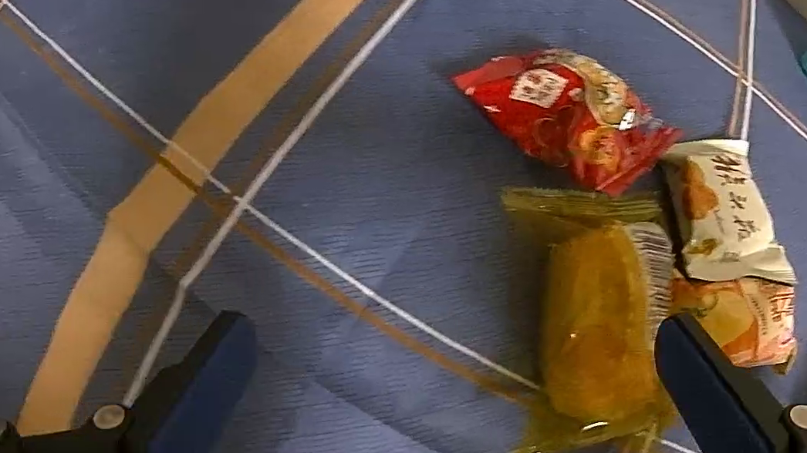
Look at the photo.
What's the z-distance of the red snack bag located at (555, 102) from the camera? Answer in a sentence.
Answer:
It's about 188 millimeters away.
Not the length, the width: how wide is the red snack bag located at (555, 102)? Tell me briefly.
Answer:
Somewhere near 49 millimeters.
